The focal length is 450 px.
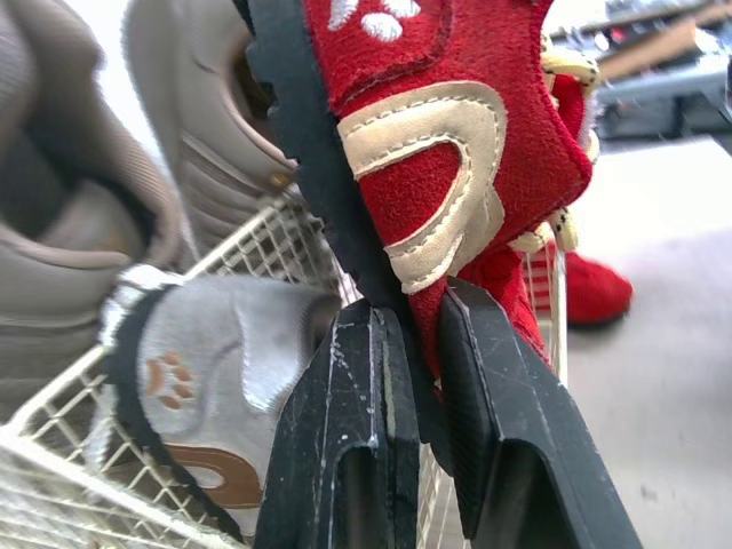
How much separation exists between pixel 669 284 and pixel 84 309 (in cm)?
42.8

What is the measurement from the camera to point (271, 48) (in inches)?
2.99

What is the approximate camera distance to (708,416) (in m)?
0.267

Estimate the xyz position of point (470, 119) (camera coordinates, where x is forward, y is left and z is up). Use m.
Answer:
(0.081, -0.019, 0.028)

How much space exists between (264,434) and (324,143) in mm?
87

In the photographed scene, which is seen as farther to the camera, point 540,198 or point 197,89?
point 197,89

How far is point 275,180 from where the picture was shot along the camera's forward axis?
0.223 metres

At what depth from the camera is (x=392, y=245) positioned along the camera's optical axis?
0.267 feet

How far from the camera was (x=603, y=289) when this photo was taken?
0.359m

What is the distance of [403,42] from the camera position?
76 millimetres

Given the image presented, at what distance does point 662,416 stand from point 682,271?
6.94 inches

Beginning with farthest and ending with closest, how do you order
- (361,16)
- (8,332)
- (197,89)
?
(197,89)
(8,332)
(361,16)

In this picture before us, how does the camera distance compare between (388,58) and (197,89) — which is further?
(197,89)

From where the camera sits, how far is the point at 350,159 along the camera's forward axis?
0.077 m

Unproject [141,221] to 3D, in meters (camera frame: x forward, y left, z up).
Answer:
(0.163, 0.083, 0.019)

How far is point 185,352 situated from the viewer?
133 mm

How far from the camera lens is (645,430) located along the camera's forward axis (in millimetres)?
271

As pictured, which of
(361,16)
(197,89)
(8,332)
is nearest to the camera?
(361,16)

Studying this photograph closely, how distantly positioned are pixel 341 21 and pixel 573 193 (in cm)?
5.8

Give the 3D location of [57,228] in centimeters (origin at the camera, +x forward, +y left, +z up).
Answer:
(14.6, 10.2, 1.5)

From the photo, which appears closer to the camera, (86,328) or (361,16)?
(361,16)

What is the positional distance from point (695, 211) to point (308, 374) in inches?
21.49

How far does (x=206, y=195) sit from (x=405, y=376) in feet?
0.595
